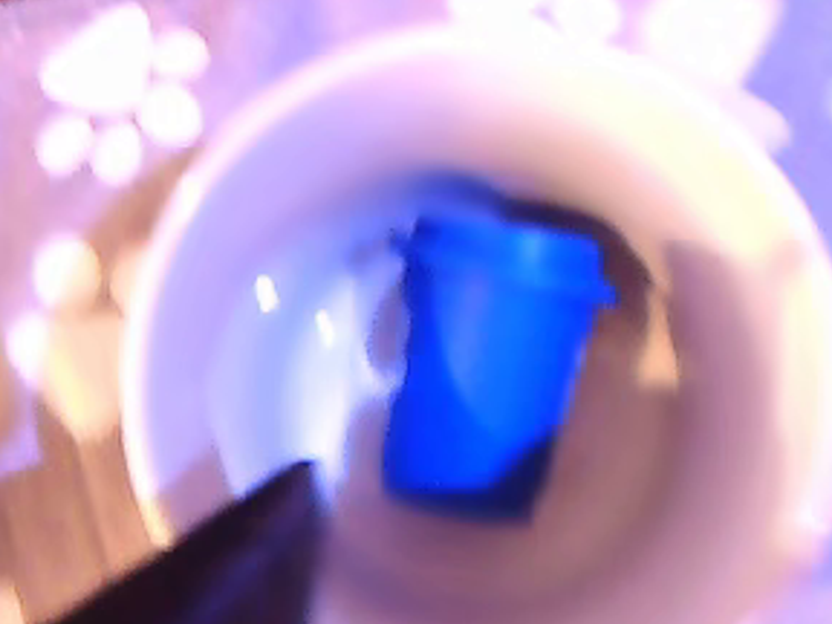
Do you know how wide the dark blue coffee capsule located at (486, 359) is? Approx. 2.6 centimetres.
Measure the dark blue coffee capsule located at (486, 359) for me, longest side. Approx. 4.6 centimetres.
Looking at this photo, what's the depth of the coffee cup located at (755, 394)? Approx. 16.2 centimetres.
